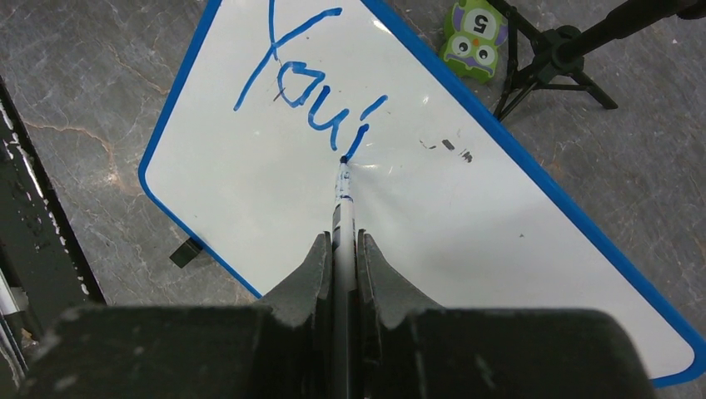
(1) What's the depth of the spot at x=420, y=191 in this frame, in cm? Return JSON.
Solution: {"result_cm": 18}
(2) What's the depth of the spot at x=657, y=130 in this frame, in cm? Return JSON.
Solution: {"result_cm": 35}
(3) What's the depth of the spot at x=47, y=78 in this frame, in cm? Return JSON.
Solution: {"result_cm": 28}
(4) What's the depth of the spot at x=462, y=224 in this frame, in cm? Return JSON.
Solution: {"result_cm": 18}
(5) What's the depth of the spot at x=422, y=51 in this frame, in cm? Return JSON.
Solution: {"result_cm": 15}
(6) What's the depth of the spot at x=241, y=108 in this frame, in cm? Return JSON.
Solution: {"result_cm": 20}
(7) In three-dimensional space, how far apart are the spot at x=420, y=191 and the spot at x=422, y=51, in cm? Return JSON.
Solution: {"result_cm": 7}
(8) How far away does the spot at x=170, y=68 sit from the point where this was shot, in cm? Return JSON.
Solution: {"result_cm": 29}
